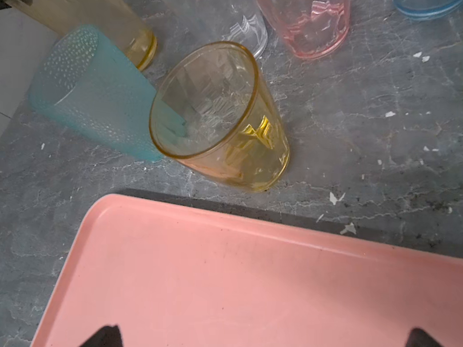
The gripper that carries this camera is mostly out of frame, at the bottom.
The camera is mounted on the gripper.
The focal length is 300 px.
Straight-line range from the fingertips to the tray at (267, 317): 12.5 cm.
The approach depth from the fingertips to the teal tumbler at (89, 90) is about 16.8 cm.
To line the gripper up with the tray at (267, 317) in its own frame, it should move 0.6 cm right and 9.3 cm down.
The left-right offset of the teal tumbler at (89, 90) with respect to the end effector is 12.8 cm left.
